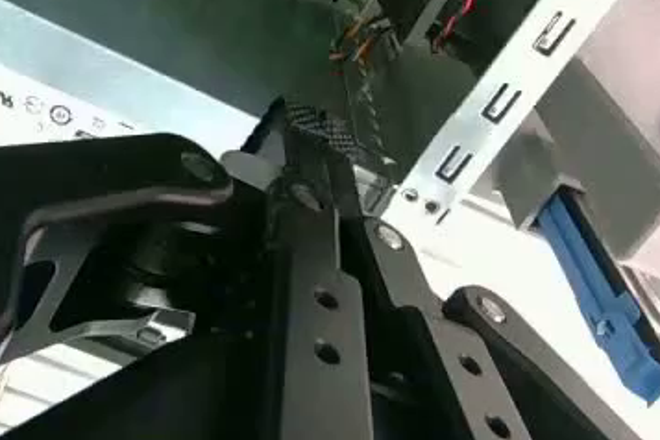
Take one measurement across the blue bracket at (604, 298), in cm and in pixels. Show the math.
Physical span ≈ 1.9 cm
Edges: (582, 311), (624, 288)
Apparent span = sqrt((624 - 582)^2 + (311 - 288)^2) = 48 px
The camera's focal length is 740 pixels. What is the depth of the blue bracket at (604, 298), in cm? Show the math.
Distance from the camera = focal length * physical span / apparent span = 740 * 1.9 / 48 = 29.3 cm
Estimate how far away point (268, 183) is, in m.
0.131
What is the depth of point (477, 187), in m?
0.405
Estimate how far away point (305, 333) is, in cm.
8.5
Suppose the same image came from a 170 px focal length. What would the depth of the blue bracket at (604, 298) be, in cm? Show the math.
Distance from the camera = focal length * physical span / apparent span = 170 * 1.9 / 48 = 6.7 cm
